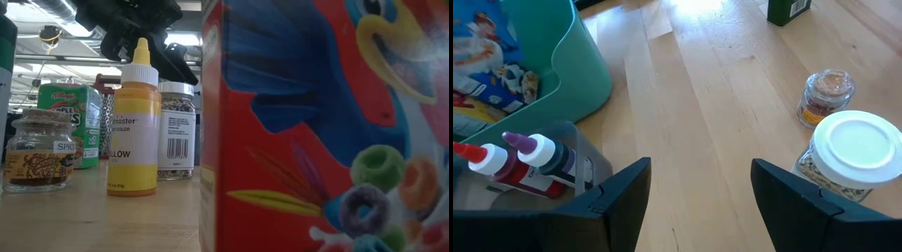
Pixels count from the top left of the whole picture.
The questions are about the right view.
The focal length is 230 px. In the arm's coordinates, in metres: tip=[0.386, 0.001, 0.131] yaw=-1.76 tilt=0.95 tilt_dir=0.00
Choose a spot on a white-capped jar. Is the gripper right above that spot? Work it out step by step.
White-capped jar: at (845, 157)
Going straight down, the gripper lands at: (725, 221)
Gap right in the image ≈ 0.076 m
Gap up in the image ≈ 0.009 m
Image right, in the arm's axes = (cos(yaw), sin(yaw)) = (cos(-1.76), sin(-1.76)) = (-0.188, -0.982)
Image up, in the arm's axes = (-sin(yaw), cos(yaw)) = (0.982, -0.188)
Move = gap right * image right + gap up * image up = 0.076 * (-0.188, -0.982) + 0.009 * (0.982, -0.188) = (-0.005, -0.076) m
Goal = tip + move = (0.386, 0.001) + (-0.005, -0.076) = (0.381, -0.075) m
Length of the move = sqrt((-0.005)^2 + (-0.076)^2) = 0.076 m
Lined up (within 0.02 m)? 0.076 >= 0.02, so no
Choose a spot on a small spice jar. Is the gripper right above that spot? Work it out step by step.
Small spice jar: at (823, 96)
Going straight down, the gripper lands at: (725, 221)
Gap right in the image ≈ 0.103 m
Gap up in the image ≈ 0.092 m
Image right, in the arm's axes = (cos(yaw), sin(yaw)) = (cos(-1.76), sin(-1.76)) = (-0.188, -0.982)
Image up, in the arm's axes = (-sin(yaw), cos(yaw)) = (0.982, -0.188)
Move = gap right * image right + gap up * image up = 0.103 * (-0.188, -0.982) + 0.092 * (0.982, -0.188) = (0.071, -0.118) m
Goal = tip + move = (0.386, 0.001) + (0.071, -0.118) = (0.457, -0.117) m
Length of the move = sqrt(0.071^2 + (-0.118)^2) = 0.138 m
Lined up (within 0.02 m)? 0.138 >= 0.02, so no
